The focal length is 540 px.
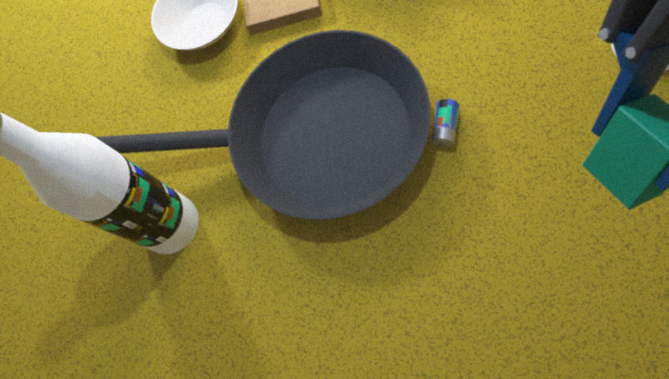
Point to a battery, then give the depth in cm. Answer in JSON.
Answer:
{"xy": [445, 123], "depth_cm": 61.1}

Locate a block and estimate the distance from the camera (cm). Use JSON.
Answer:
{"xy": [633, 151], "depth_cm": 24.5}

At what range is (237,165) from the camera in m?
0.63

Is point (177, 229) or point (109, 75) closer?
point (177, 229)

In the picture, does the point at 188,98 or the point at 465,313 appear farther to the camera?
the point at 188,98

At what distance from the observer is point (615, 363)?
0.52m

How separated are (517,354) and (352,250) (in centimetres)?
20.2

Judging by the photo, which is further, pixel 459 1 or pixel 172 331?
pixel 459 1

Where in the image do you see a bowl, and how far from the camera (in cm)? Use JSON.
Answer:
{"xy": [192, 22], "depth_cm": 77.0}

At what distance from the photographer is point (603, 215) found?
56.6cm

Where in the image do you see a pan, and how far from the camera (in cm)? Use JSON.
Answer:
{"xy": [318, 125], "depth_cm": 67.1}

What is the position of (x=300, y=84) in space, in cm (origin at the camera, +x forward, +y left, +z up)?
(69.6, 4.3, 13.5)

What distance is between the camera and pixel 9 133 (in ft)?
1.38

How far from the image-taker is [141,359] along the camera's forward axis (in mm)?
627

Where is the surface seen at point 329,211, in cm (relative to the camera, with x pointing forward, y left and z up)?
(60.8, 0.6, -2.4)

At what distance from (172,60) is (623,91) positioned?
2.116 ft

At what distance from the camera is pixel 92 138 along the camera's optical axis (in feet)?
1.66

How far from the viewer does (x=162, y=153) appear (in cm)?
71.3

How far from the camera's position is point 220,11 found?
30.11 inches

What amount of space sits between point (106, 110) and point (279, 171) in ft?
0.93

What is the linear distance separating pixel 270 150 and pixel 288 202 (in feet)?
0.27
